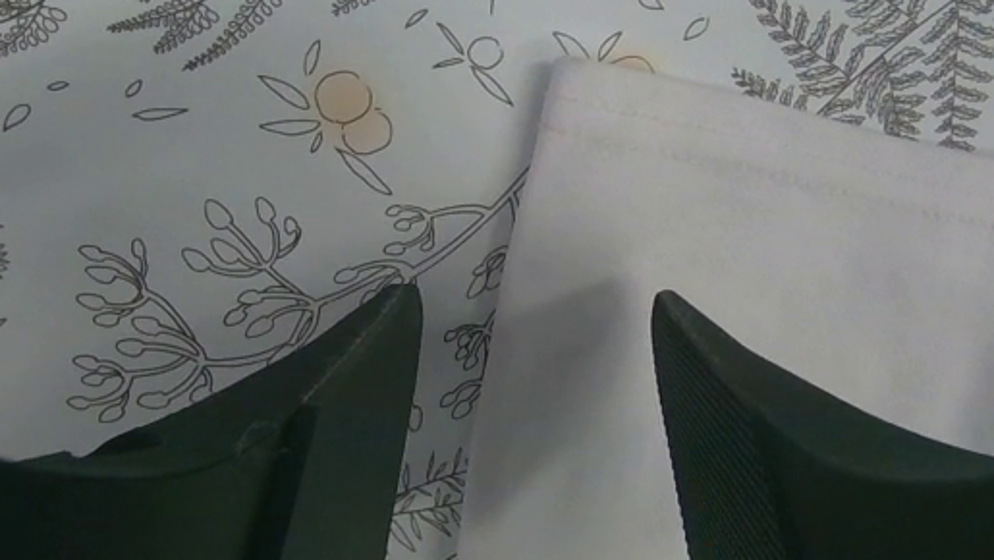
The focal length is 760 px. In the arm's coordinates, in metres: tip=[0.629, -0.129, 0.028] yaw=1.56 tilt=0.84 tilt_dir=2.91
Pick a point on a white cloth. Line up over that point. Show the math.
White cloth: at (973, 298)
Spot straight below the gripper: (520, 297)
Gap right in the picture ≈ 0.112 m
Gap up in the picture ≈ -0.005 m
Picture right, in the arm's axes = (cos(yaw), sin(yaw)) = (cos(1.56), sin(1.56)) = (0.011, 1.000)
Picture up, in the arm's axes = (-sin(yaw), cos(yaw)) = (-1.000, 0.011)
Move = gap right × picture right + gap up × picture up = 0.112 × (0.011, 1.000) + (-0.005) × (-1.000, 0.011) = (0.006, 0.112) m
New position = tip + move = (0.629, -0.129) + (0.006, 0.112) = (0.635, -0.017) m
Length of the move = √(0.006² + 0.112²) = 0.112 m
Lined up before moving (within 0.02 m)? 0.112 ≥ 0.02, so no
